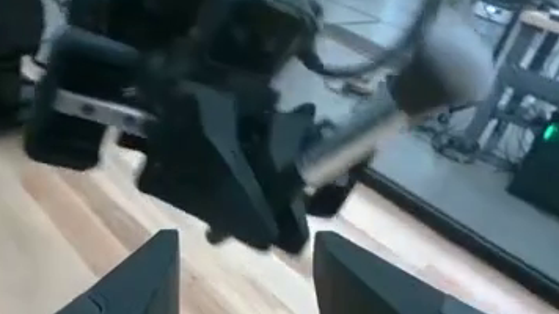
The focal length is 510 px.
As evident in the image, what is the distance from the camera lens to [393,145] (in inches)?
118.81

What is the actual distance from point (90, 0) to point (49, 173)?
0.27 m

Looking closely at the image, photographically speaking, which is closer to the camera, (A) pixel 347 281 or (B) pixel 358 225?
(A) pixel 347 281

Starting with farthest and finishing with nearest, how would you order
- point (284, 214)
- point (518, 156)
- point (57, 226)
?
point (518, 156) → point (57, 226) → point (284, 214)

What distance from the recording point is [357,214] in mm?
648

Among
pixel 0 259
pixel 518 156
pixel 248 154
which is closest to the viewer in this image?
pixel 248 154

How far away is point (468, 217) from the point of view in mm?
2525

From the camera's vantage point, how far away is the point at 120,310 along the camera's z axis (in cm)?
6.7

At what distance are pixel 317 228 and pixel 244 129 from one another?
1.177 feet

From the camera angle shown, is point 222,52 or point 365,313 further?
point 222,52

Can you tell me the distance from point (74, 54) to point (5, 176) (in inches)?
14.32

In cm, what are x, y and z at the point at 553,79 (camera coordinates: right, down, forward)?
(141.2, -40.6, 290.5)

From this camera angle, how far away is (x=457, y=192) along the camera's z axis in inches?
107.18

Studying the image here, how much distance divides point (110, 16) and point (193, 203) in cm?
17.2

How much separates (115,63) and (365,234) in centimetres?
44.8

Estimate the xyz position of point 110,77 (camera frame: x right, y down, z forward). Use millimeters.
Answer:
(-78, -37, 227)

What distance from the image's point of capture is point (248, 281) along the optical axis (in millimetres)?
486

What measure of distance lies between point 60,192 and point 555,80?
291.4 cm

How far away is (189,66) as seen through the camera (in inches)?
9.92

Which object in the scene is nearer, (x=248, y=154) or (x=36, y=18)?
(x=248, y=154)

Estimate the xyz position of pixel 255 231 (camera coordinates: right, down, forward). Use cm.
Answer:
(-1.0, 2.9, 19.9)

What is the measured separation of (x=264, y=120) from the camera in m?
0.25

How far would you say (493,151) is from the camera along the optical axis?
329.7cm
